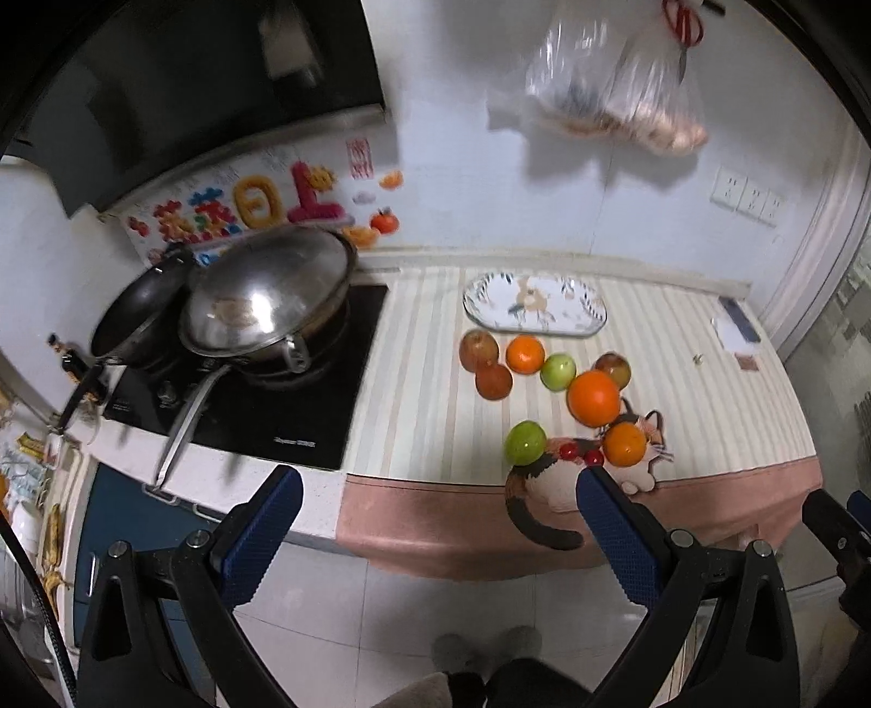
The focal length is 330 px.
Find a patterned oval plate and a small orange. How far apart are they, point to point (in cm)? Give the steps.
Patterned oval plate: at (564, 305), depth ≈ 61.8 cm
Small orange: at (524, 355), depth ≈ 50.7 cm
Offset across the image ≈ 15.4 cm
Depth offset = 61.8 - 50.7 = 11.1 cm
Straight-line distance = √(offset across the image² + depth offset²) = √(15.4² + 11.1²) = 19.0 cm
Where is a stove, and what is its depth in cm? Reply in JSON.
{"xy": [300, 423], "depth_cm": 49.0}
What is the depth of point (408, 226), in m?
0.651
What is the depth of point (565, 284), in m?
0.643
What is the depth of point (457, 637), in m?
0.835
